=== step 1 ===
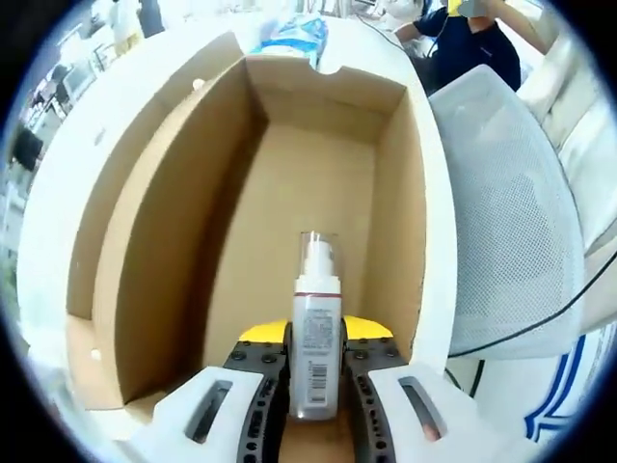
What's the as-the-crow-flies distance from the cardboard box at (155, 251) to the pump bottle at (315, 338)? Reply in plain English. Straight-line distance, the cardboard box at (155, 251) to the pump bottle at (315, 338): 0.11 m.
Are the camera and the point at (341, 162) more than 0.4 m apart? nope
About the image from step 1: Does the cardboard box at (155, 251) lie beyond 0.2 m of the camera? nope
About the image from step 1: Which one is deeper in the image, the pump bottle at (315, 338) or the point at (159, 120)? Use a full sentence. Between the point at (159, 120) and the pump bottle at (315, 338), the one lying at greater depth is the point at (159, 120).
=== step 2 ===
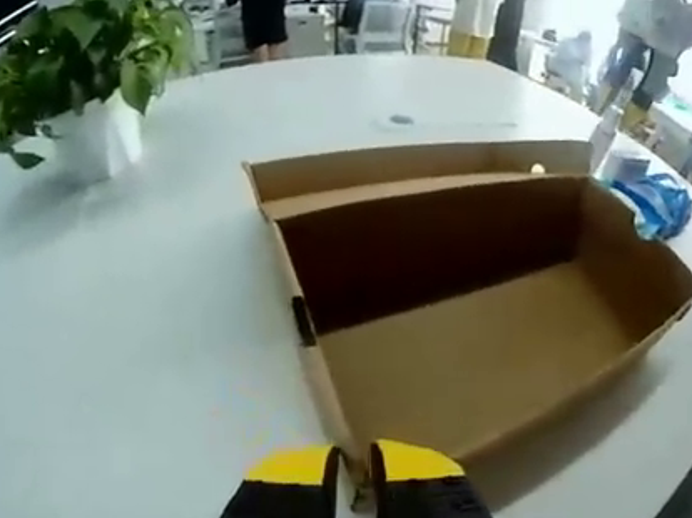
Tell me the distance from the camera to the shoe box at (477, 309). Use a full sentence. The shoe box at (477, 309) is at a depth of 0.27 m.
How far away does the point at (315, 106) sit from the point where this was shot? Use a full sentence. The point at (315, 106) lies at roughly 0.59 m from the camera.
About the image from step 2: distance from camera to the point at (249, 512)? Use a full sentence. The z-distance from the camera to the point at (249, 512) is 0.07 m.
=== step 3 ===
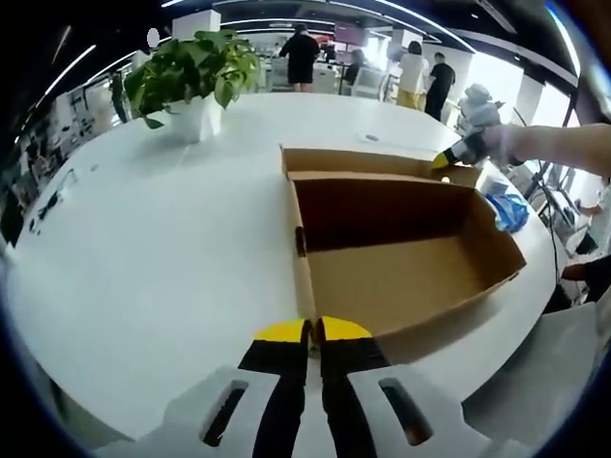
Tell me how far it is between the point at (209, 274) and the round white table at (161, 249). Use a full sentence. Taking depth into account, the point at (209, 274) and the round white table at (161, 249) are 0.09 m apart.
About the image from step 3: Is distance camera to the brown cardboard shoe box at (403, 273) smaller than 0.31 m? yep
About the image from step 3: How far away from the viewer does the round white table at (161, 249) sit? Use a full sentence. Along the camera's viewing axis, the round white table at (161, 249) is 0.23 m out.
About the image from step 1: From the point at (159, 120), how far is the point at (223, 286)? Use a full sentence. The segment joining the point at (159, 120) and the point at (223, 286) has a length of 0.24 m.
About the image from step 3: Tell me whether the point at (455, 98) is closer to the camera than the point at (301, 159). nope
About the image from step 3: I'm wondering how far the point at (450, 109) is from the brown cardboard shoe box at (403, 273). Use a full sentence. The distance separating the brown cardboard shoe box at (403, 273) and the point at (450, 109) is roughly 4.75 m.
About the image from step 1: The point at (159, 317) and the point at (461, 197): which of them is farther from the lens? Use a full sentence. Comparing the point at (461, 197) and the point at (159, 317), the more distant object is the point at (461, 197).
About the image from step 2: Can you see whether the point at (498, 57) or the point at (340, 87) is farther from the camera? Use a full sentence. Of the point at (498, 57) and the point at (340, 87), the more remote from the camera is the point at (498, 57).
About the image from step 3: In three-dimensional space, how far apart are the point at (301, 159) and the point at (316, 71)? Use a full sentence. The point at (301, 159) and the point at (316, 71) are 2.86 m apart.
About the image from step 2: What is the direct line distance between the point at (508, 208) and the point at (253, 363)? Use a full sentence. The Euclidean distance from the point at (508, 208) to the point at (253, 363) measures 0.23 m.
